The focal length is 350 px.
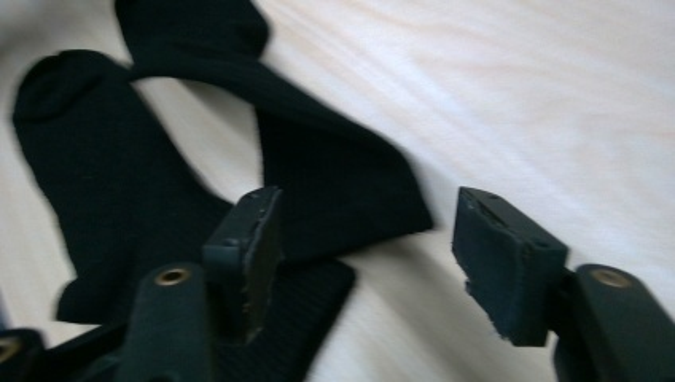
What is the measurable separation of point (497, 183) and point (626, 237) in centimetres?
4.6

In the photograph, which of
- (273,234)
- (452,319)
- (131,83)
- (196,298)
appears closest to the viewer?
(196,298)

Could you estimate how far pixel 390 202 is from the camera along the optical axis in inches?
5.74

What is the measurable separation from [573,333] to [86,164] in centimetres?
23.6

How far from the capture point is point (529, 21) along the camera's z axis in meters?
0.158

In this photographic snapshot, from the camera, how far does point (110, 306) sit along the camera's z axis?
0.531 feet

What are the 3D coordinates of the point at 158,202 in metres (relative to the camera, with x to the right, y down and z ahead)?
(-0.092, 0.006, 0.178)

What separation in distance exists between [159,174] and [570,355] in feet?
0.612

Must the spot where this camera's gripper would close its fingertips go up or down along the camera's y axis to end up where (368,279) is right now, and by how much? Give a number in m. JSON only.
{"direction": "down", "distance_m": 0.029}

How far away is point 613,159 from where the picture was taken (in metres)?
0.131

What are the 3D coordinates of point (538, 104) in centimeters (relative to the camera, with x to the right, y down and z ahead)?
(8.5, -3.6, 14.5)

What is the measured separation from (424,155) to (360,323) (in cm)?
7.5

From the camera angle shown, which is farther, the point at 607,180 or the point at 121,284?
the point at 121,284

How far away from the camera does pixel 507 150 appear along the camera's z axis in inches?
5.61

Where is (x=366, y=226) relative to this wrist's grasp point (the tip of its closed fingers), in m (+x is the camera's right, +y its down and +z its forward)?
(0.004, 0.009, 0.033)

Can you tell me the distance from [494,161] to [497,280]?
0.078 m

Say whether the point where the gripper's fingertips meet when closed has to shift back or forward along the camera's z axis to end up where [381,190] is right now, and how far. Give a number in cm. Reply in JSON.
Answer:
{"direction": "forward", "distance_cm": 3.7}

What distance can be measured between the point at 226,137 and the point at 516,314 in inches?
6.09

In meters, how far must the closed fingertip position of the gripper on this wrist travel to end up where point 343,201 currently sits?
0.040

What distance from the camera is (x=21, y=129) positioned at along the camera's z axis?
0.729 feet

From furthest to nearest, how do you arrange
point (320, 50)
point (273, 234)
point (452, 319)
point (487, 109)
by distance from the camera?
1. point (320, 50)
2. point (487, 109)
3. point (452, 319)
4. point (273, 234)

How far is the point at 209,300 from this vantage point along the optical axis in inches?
2.56

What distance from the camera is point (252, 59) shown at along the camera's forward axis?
0.621 ft

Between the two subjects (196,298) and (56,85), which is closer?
(196,298)

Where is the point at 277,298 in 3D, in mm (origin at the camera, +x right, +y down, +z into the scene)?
(-25, 45, 145)

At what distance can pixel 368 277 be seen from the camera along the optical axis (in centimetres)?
14.1

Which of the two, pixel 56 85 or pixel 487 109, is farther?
pixel 56 85
